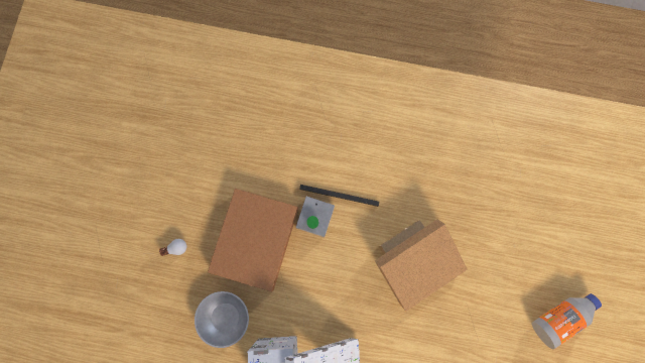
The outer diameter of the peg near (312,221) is 2.4 cm.
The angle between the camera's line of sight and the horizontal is 80 degrees.
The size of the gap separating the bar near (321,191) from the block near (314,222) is 1.5 cm.
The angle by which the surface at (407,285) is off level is 29 degrees.
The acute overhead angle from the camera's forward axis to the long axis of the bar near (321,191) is 77 degrees.
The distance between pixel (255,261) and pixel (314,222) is 14.0 cm.
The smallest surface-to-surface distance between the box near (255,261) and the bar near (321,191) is 4.0 cm.
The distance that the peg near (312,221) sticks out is 2.1 cm.
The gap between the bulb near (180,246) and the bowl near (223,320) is 10.3 cm.
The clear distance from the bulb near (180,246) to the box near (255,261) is 6.2 cm.
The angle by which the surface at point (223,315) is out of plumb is 90 degrees.
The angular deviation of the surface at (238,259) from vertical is 90 degrees.
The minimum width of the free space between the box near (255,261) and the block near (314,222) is 0.8 cm.
